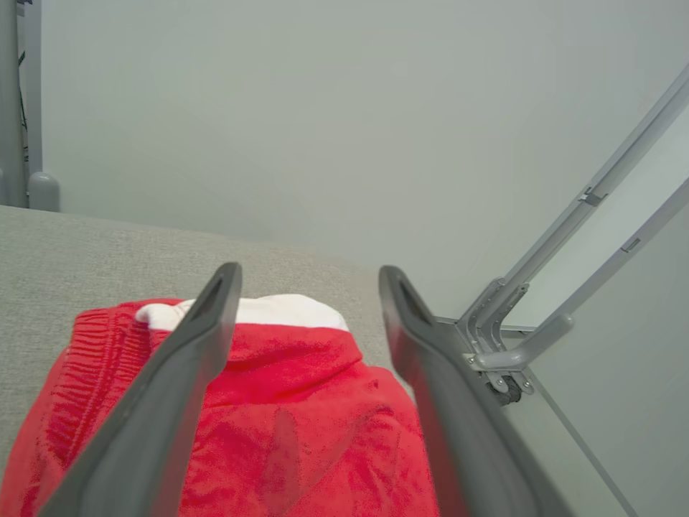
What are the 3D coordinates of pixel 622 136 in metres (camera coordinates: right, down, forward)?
(0.557, -0.246, 0.730)

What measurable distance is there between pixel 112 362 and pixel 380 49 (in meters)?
0.531

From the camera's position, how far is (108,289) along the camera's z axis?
0.236m

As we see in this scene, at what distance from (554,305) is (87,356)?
0.951 metres

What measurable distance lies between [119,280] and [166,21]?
359mm

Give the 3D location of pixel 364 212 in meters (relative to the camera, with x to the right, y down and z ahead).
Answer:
(0.037, -0.088, 0.676)

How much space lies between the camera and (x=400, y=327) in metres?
0.085

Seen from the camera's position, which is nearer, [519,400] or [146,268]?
[146,268]

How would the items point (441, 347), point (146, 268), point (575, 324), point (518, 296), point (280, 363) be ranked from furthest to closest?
1. point (518, 296)
2. point (575, 324)
3. point (146, 268)
4. point (280, 363)
5. point (441, 347)

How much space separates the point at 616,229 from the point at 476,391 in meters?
0.880

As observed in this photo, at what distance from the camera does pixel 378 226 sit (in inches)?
27.72

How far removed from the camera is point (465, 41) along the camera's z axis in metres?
0.537

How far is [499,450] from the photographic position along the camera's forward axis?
6.0cm

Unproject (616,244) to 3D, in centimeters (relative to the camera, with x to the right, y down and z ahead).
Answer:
(55.9, -2.9, 75.6)

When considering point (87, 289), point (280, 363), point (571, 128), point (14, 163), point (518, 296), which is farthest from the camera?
point (518, 296)

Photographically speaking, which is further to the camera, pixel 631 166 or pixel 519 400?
pixel 519 400

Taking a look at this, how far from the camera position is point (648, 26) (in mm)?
597

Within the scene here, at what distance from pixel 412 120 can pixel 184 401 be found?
60.1 cm

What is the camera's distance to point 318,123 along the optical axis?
1.801ft

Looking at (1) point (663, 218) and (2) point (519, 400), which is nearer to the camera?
(1) point (663, 218)

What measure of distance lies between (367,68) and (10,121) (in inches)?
19.82

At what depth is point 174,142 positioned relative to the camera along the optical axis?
1.640 feet

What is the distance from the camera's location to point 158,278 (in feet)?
0.882
